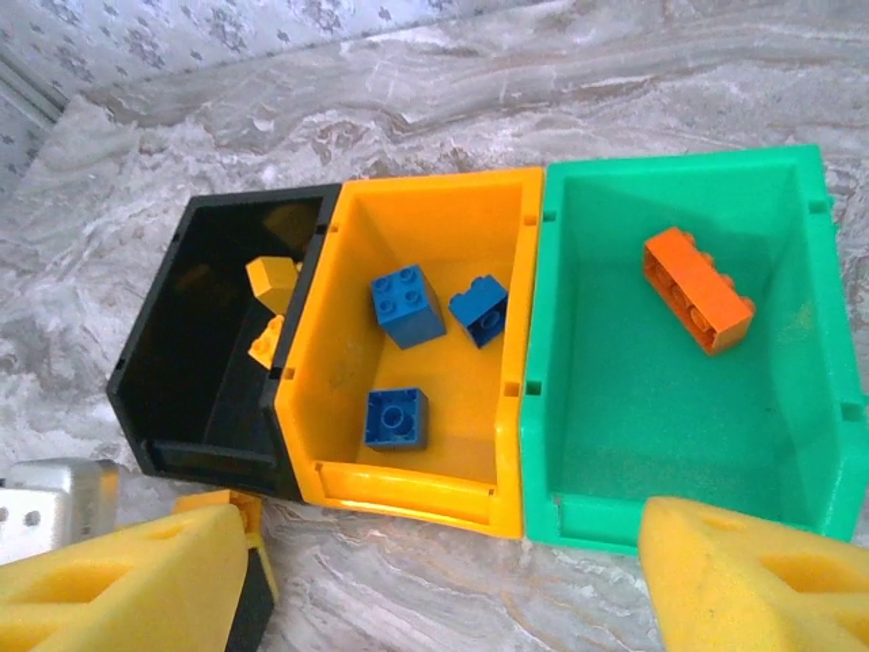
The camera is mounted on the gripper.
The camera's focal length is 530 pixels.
**Would turning the camera to the left make the red-orange lego located at (716, 315) drift toward the edge of the frame?**
yes

**If crop_x is updated from the red-orange lego located at (716, 315)'s center x to the small blue brick located at (405, 302)'s center x, does the crop move toward the left or right?**
left

